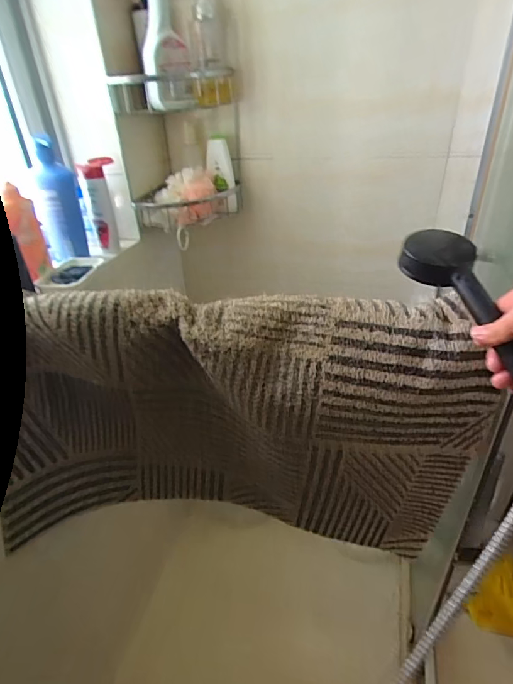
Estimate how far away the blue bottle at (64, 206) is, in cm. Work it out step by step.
Edge pixels: (44, 135), (69, 260)
True span ≈ 24.2 cm
Apparent span = √((69 - 44)² + (260 - 135)²) = 127 px
Focal length ≈ 410 px
Depth = focal length · true span / apparent span = 410 · 24.2 / 127 = 78.1 cm
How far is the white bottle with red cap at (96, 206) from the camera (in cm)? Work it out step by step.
Edge pixels: (89, 158), (118, 252)
True span ≈ 20.5 cm
Apparent span = √((118 - 89)² + (252 - 158)²) = 98 px
Depth = focal length · true span / apparent span = 410 · 20.5 / 98 = 85.8 cm
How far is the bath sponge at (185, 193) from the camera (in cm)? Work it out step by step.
Edge pixels: (155, 194), (217, 194)
True span ≈ 13.7 cm
Apparent span = 217 - 155 = 62 px
Depth = focal length · true span / apparent span = 410 · 13.7 / 62 = 90.6 cm
